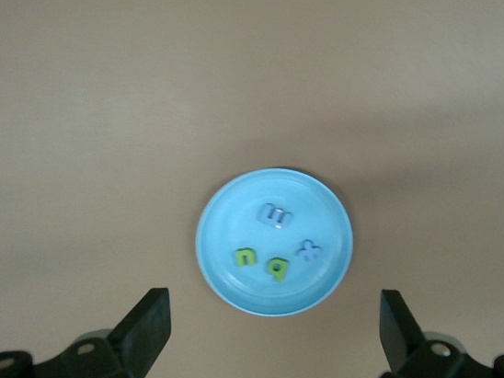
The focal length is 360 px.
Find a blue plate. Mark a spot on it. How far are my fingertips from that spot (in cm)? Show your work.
Where the fingertips would meet: at (274, 309), depth ≈ 16.4 cm
Blue plate: at (274, 242), depth ≈ 48.1 cm
Forward = object depth - fingertip depth = 48.1 - 16.4 = 31.7 cm
Right of the fingertips ≈ -2.0 cm
Down from the fingertips ≈ 2.9 cm
Distance = √(forward² + right² + down²) = √(31.7² + (-2.0)² + 2.9²) = 31.9 cm
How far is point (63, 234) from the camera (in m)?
0.461
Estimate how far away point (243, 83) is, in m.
0.453
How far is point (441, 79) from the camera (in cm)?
47.5
